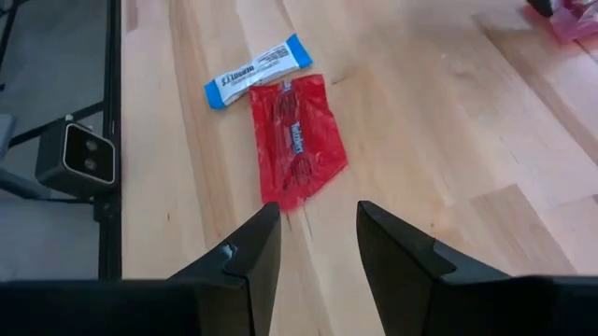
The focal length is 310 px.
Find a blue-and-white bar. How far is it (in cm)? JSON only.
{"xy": [259, 69], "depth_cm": 25.6}
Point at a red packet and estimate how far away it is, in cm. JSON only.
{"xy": [298, 140], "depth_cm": 22.2}
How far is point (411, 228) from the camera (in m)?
0.085
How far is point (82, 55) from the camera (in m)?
1.917
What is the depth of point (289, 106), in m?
0.237
